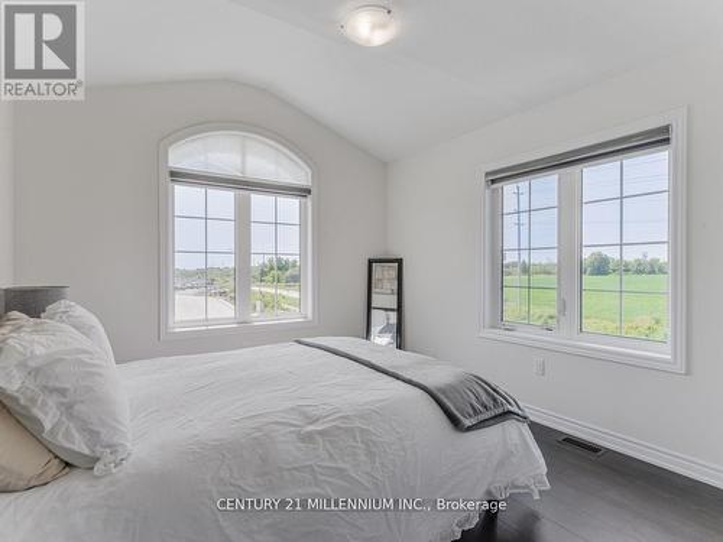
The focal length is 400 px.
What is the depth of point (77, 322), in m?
1.633
